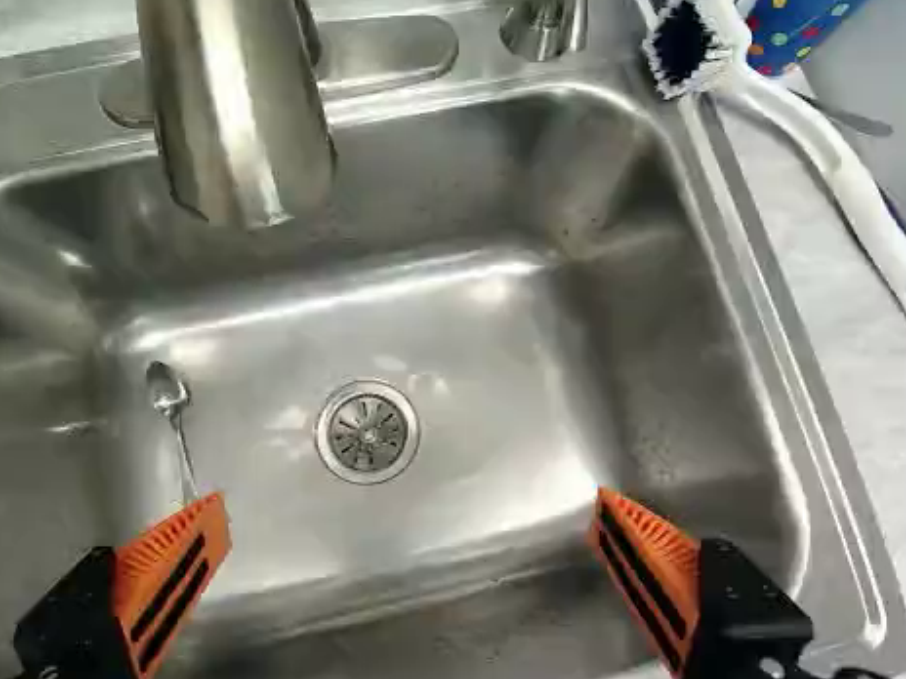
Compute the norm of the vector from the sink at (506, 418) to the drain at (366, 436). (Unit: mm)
Looks like 156 millimeters.
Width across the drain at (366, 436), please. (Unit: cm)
About 11.3 centimeters across.
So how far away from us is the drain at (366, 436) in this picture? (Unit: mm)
514 millimeters or so.
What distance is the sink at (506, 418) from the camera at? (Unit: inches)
Around 20.4 inches.
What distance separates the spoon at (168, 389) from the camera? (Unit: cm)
Close to 49.4 centimeters.
